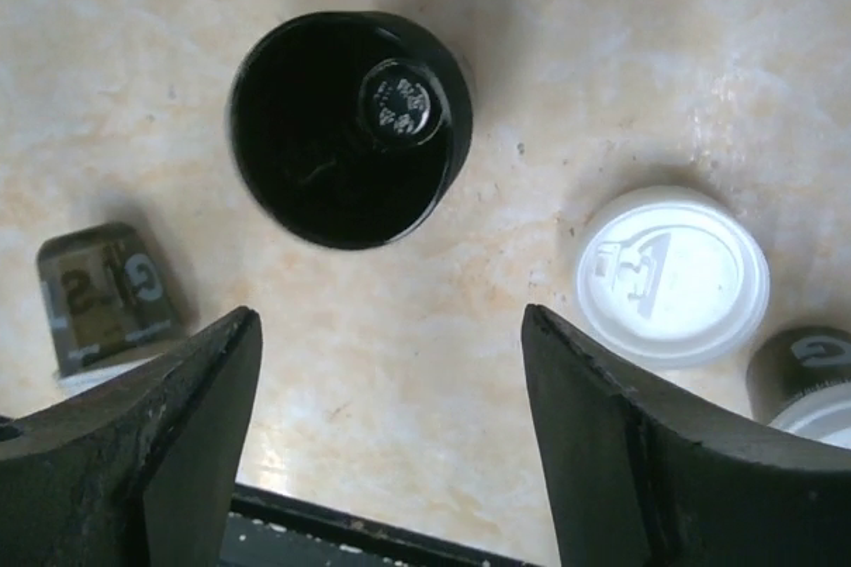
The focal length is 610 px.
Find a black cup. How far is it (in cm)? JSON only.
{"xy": [810, 359], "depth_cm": 29.1}
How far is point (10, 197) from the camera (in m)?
0.455
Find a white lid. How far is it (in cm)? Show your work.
Position in the image: (673, 272)
Edge pixels: (673, 187), (673, 367)
Size in pixels = 367 − 187 = 180 px
Physical size ≈ 9.5 cm
Depth = focal length × physical size ÷ size in pixels = 610 × 9.5 ÷ 180 = 32.2 cm
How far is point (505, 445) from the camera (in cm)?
41.3
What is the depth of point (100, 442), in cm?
7.0
